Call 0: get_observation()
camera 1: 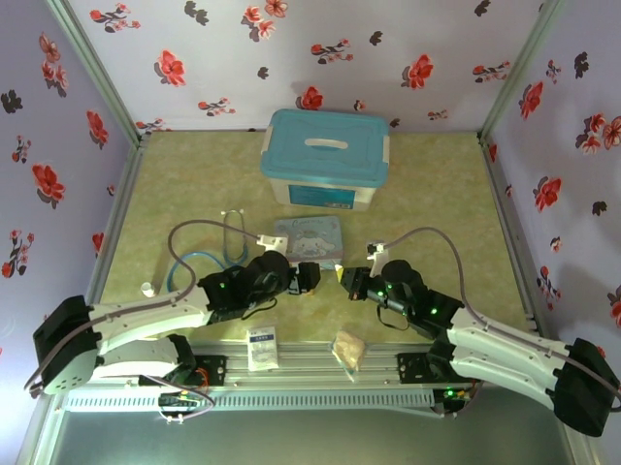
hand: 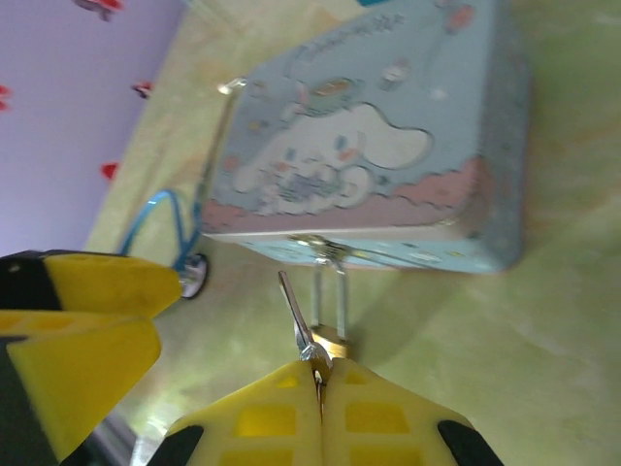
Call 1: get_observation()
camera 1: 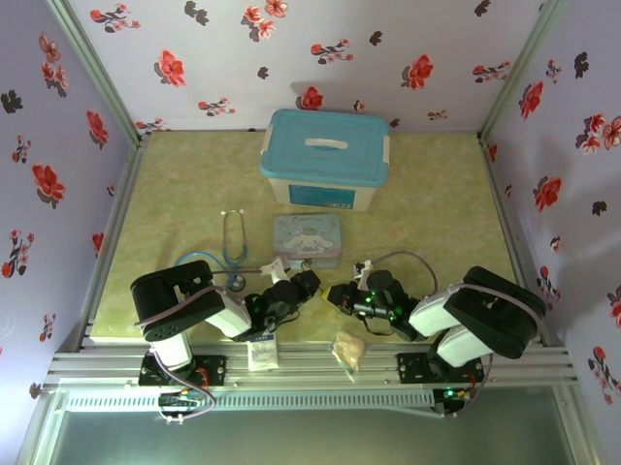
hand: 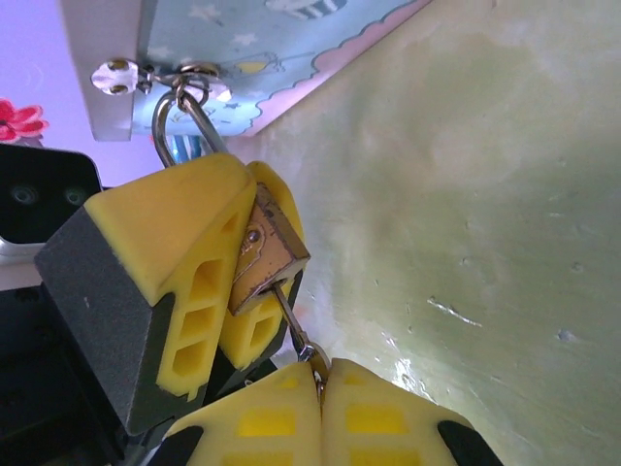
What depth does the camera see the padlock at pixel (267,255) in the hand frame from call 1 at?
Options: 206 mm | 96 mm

96 mm

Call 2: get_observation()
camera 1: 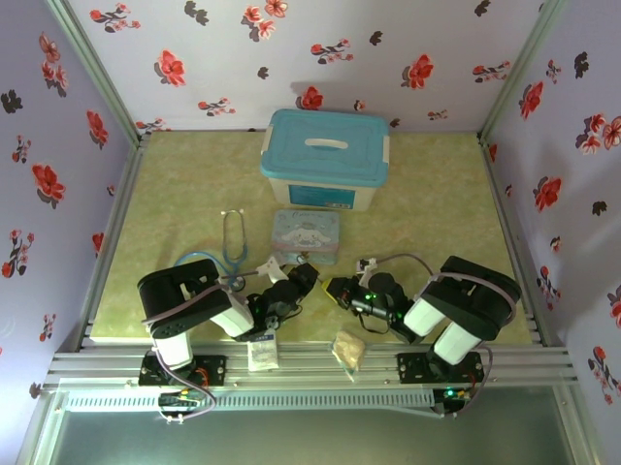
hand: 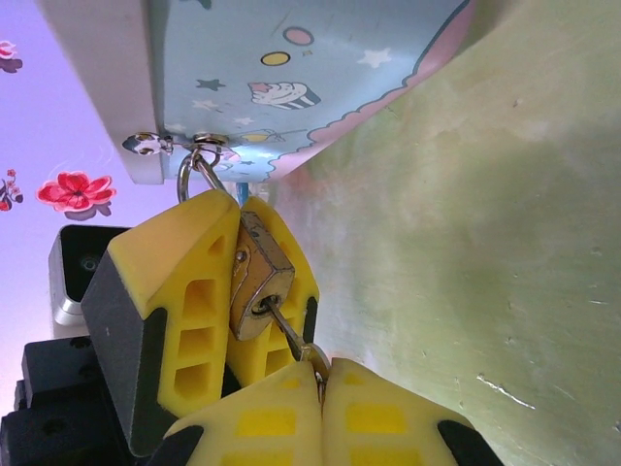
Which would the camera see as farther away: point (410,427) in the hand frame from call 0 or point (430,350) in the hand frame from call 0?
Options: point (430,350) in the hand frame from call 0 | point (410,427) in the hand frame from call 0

point (430,350) in the hand frame from call 0

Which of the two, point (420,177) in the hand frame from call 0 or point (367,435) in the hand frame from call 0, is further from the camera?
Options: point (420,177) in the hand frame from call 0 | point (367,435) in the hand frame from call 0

point (420,177) in the hand frame from call 0

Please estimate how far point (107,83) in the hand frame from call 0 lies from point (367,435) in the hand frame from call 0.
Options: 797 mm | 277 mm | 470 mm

797 mm

